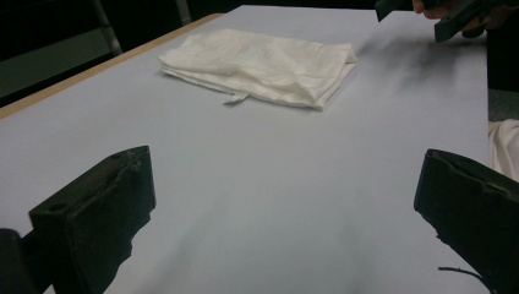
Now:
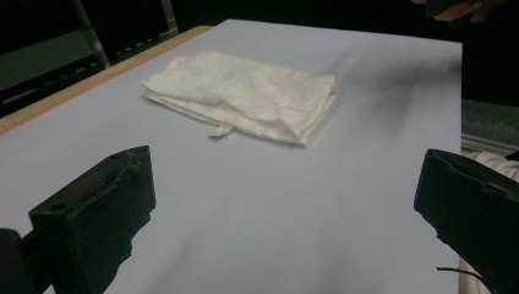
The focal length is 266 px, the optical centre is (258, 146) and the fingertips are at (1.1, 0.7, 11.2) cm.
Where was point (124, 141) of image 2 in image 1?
[135, 114]
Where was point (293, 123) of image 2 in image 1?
[310, 86]
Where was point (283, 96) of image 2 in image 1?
[298, 65]
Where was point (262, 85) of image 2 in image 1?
[277, 56]
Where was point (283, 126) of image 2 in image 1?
[299, 90]
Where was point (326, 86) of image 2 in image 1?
[343, 53]
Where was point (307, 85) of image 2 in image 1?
[324, 53]
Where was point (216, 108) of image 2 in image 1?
[231, 77]
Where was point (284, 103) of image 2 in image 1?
[300, 71]
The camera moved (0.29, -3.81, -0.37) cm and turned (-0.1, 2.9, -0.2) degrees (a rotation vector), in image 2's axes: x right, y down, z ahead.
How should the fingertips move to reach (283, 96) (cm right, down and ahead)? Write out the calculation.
In image 1: (298, 65)
Lens distortion: small
Corrected for the turn = (298, 65) rotated by (0.1, -2.9, 0.2) degrees = (285, 65)
Disparity in y = 65 - 96 = -31 px
Pixels from centre = 65 - 146 = -81 px
Depth = (focal length · move down - pixels from centre · move ahead) / disparity = (266 · (-3.81) - (-81) · (-0.37)) / (-31) = (-1013.46 - 29.97) / (-31) = -1043.43 / (-31) = 33.7 cm
Right of the camera = (x - centre x) · depth / focal length = (283 - 258) · 33.7 / 266 = 3.2 cm
Down from the camera = (y - centre y) · depth / focal length = (96 - 146) · 33.7 / 266 = -6.3 cm
Offset = (right, down, depth) - fingertips = (3.2, -6.3, 33.7) - (1.1, 0.7, 11.2) = (2.1, -7.0, 22.5) cm
Would the fingertips close on that exact spot? no
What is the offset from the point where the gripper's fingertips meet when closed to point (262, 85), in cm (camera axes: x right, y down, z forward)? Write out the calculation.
In image 1: (277, 56)
Lens distortion: small
Corrected for the turn = (277, 56) rotated by (0.1, -2.9, 0.2) degrees = (264, 56)
Disparity in y = 56 - 85 = -29 px
Pixels from centre = 56 - 146 = -90 px
Depth = (focal length · move down - pixels from centre · move ahead) / disparity = (266 · (-3.81) - (-90) · (-0.37)) / (-29) = (-1013.46 - 33.3) / (-29) = -1046.76 / (-29) = 36.1 cm
Right of the camera = (x - centre x) · depth / focal length = (262 - 258) · 36.1 / 266 = 0.5 cm
Down from the camera = (y - centre y) · depth / focal length = (85 - 146) · 36.1 / 266 = -8.3 cm
Offset = (right, down, depth) - fingertips = (0.5, -8.3, 36.1) - (1.1, 0.7, 11.2) = (-0.6, -9.0, 24.9) cm
Would the fingertips close on that exact spot? no
